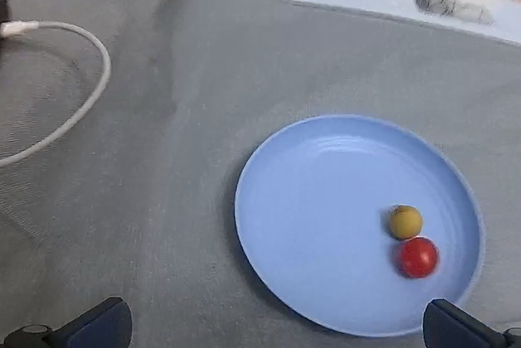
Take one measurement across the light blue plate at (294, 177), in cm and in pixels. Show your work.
Actual size ≈ 19.6 cm
Edges: (252, 153), (464, 298)
Size in pixels = √((464 − 252)² + (298 − 153)²) = 257 px
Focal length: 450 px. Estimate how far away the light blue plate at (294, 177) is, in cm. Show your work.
Depth = focal length × actual size ÷ size in pixels = 450 × 19.6 ÷ 257 = 34.3 cm
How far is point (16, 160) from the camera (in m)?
0.184
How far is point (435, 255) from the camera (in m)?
0.320
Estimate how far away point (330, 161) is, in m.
0.377
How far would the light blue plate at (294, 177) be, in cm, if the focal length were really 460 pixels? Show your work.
Depth = focal length × actual size ÷ size in pixels = 460 × 19.6 ÷ 257 = 35.1 cm
